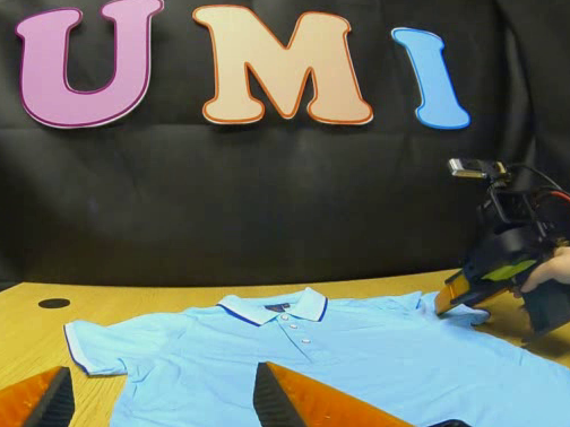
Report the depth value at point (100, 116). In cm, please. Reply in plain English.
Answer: It's roughly 55.1 cm from the lens.
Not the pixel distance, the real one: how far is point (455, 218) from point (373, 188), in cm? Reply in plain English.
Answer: The distance is about 22.3 cm.
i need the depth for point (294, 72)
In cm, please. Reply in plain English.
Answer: Somewhere near 63.7 cm.
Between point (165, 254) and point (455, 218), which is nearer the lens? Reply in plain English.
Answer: I'd say point (165, 254).
